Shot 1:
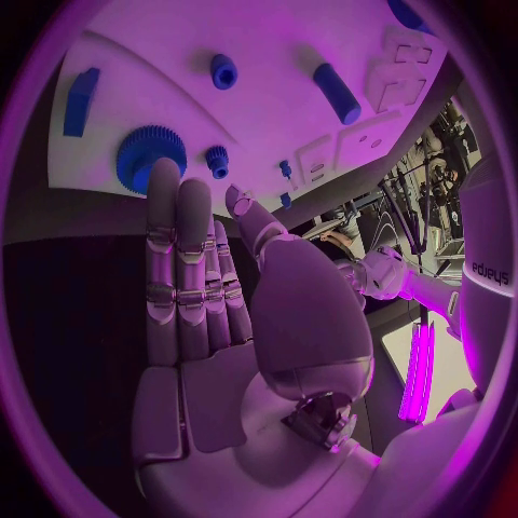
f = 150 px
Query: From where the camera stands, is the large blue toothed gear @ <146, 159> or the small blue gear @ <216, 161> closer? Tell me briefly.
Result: The large blue toothed gear.
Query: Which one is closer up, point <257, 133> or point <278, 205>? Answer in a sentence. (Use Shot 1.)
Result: Point <257, 133> is closest.
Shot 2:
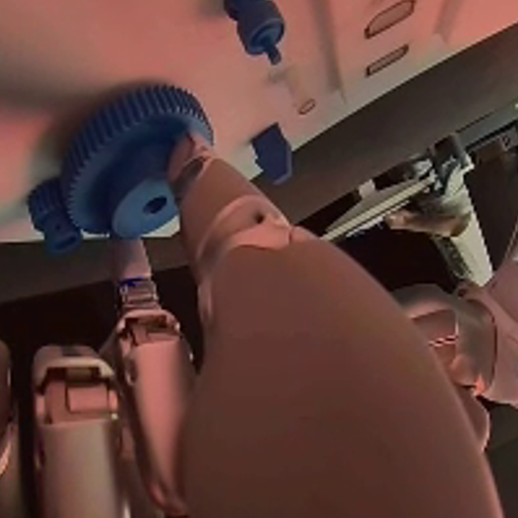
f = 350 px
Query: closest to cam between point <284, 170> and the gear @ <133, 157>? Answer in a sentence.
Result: It's the gear @ <133, 157>.
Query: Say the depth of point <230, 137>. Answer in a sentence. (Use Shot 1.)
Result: That's 0.119 m.
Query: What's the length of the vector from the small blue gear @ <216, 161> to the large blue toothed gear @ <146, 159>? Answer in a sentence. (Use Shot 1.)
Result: My estimate is 0.062 m.
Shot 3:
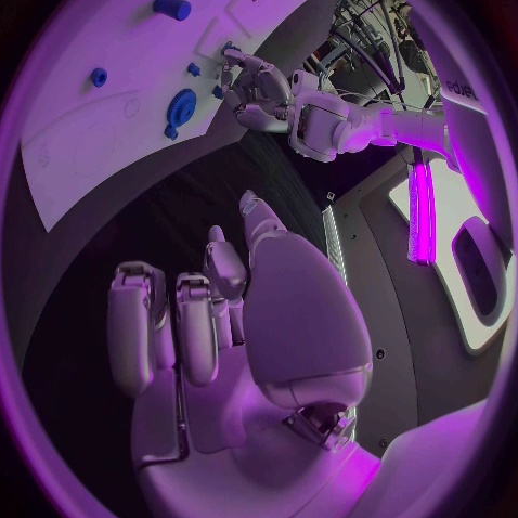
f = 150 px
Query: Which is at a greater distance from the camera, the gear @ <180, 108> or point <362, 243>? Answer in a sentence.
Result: The farther one is point <362, 243>.
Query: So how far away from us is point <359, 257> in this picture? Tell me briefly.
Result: Approximately 1.535 m.
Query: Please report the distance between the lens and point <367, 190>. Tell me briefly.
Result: Depth: 1.936 m.
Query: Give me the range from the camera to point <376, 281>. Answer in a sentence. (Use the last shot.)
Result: The depth is 1.223 m.
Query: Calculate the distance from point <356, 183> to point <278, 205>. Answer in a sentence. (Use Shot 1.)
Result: That's roughly 0.283 m.
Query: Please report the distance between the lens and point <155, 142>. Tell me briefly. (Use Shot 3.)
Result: Somewhere near 0.193 m.
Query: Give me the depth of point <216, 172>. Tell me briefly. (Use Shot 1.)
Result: About 0.124 m from the camera.
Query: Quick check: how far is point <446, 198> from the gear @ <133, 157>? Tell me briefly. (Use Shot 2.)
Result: ~1.586 m
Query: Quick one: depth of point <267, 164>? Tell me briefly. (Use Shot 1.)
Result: About 0.179 m from the camera.
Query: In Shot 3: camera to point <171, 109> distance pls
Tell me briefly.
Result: 0.163 m, roughly.
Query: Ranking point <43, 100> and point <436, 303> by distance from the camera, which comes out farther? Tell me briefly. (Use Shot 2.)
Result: Looks like point <436, 303>.
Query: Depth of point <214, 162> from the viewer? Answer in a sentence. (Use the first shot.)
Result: The depth is 0.121 m.
